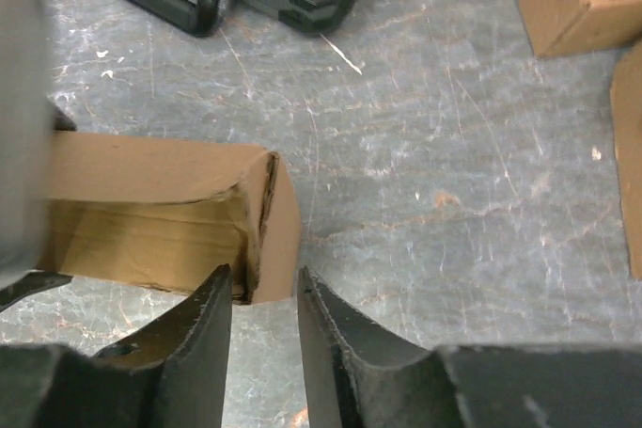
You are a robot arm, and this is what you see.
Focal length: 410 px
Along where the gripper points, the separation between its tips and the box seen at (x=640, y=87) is 0.19 m.
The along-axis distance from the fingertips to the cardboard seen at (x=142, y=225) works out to 0.02 m.
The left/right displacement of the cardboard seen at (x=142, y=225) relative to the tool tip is 0.05 m left.
